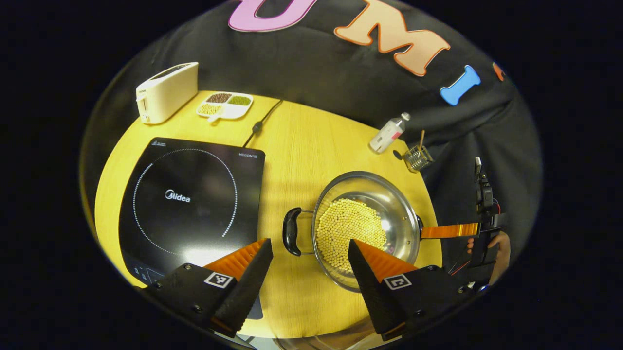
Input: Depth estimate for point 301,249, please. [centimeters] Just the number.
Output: 25.5
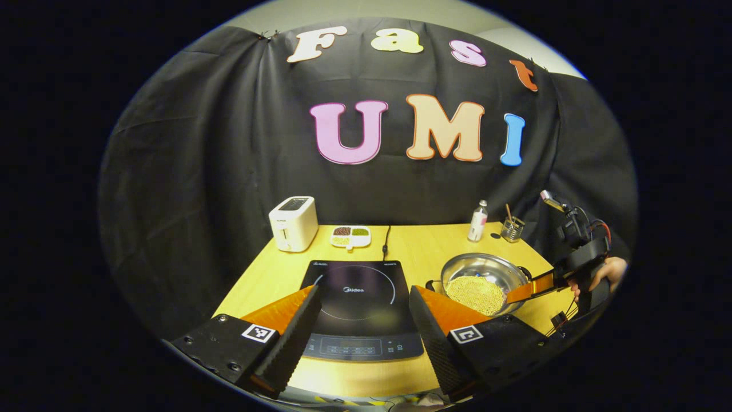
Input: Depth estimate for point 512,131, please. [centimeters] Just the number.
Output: 61.3
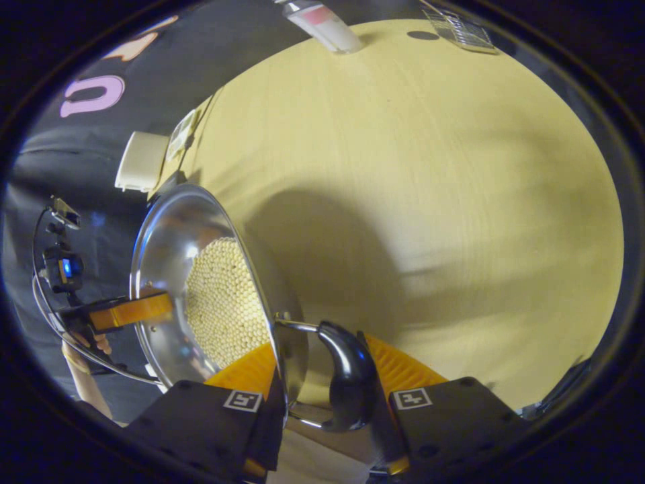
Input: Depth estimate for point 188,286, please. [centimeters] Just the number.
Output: 26.1
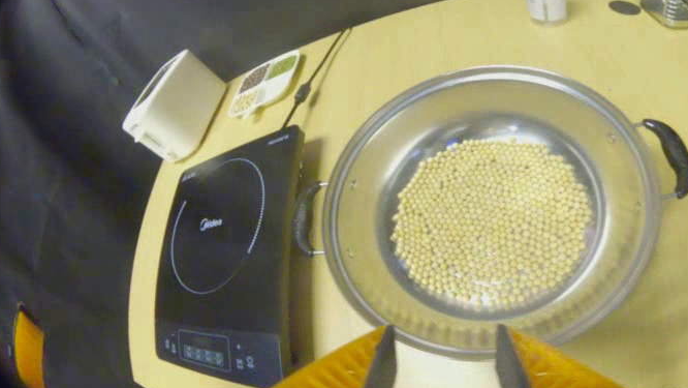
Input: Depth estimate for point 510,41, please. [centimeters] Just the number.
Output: 40.4
